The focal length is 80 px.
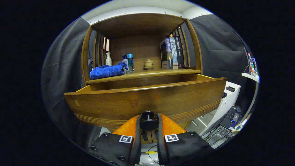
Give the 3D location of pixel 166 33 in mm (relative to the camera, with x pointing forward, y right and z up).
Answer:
(514, 157, 544)

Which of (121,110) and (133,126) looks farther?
(121,110)

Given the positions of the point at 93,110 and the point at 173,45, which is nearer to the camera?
the point at 93,110

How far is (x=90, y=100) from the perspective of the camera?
0.465 feet

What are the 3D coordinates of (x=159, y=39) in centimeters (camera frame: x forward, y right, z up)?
(55.5, 8.9, 48.6)

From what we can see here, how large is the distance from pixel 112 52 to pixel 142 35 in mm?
317

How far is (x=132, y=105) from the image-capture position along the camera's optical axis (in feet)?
0.505

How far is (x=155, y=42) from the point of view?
0.566 metres

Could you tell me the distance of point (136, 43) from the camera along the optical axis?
1.828 feet

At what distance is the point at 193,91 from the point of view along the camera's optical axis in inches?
6.35

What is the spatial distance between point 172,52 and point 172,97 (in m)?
0.398

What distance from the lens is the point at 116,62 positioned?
23.52 inches

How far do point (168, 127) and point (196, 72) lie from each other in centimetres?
32.3

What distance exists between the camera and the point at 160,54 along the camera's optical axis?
2.002ft

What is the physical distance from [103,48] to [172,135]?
0.626 meters

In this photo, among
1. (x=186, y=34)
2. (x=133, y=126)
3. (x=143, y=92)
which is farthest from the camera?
(x=186, y=34)

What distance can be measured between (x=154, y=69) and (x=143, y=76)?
0.819 ft

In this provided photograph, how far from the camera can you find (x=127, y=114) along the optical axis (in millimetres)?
159

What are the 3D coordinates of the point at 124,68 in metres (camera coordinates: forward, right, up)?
(0.400, -0.141, 0.117)

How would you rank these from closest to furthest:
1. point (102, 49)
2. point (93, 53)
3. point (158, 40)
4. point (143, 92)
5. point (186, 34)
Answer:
point (143, 92) → point (93, 53) → point (102, 49) → point (158, 40) → point (186, 34)

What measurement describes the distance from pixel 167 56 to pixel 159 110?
414 mm

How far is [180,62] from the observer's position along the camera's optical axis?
0.453 meters
